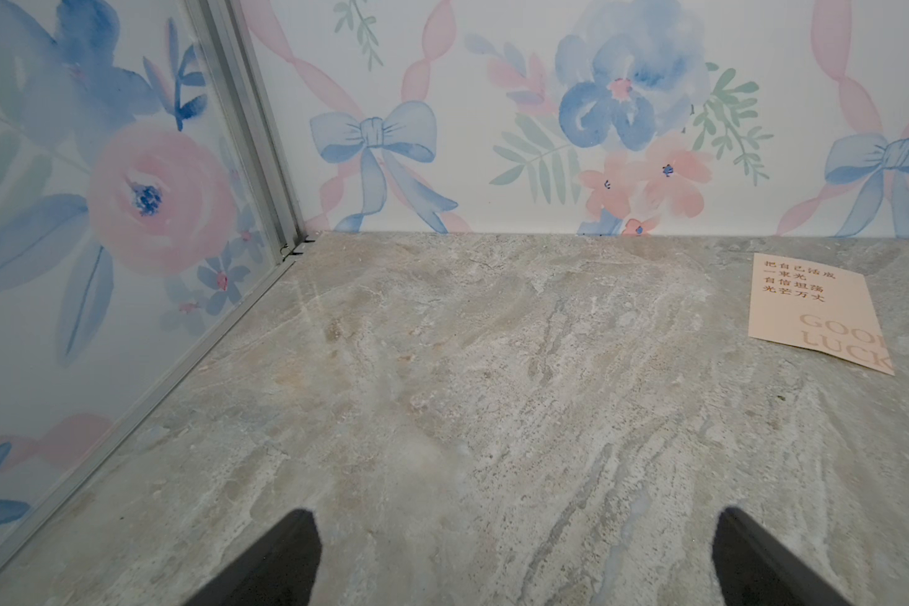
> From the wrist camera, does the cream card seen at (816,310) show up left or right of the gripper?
Right
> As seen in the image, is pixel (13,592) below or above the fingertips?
Below
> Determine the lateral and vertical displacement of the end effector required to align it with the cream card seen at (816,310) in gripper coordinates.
0.250 m right / 0.084 m down
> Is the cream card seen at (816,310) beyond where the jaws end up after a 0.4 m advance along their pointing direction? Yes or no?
No
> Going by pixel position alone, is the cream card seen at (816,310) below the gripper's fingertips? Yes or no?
No
